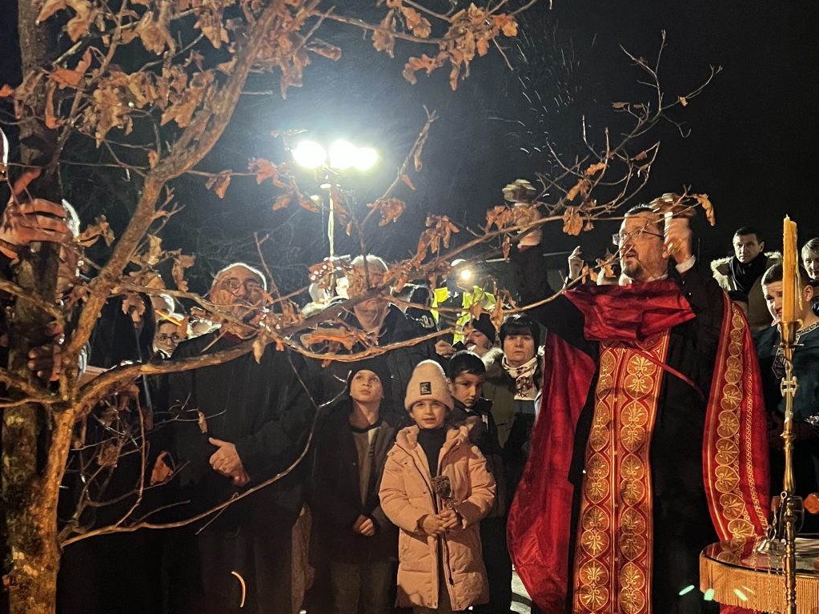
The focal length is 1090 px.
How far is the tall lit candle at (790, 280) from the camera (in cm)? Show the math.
Opposite edges: (791, 219), (790, 344)
Actual span ≈ 31.1 cm
Apparent span = √((791 − 790)² + (344 − 219)²) = 125 px
Distance from the camera = focal length × actual span ÷ apparent span = 1090 × 31.1 ÷ 125 = 271.2 cm
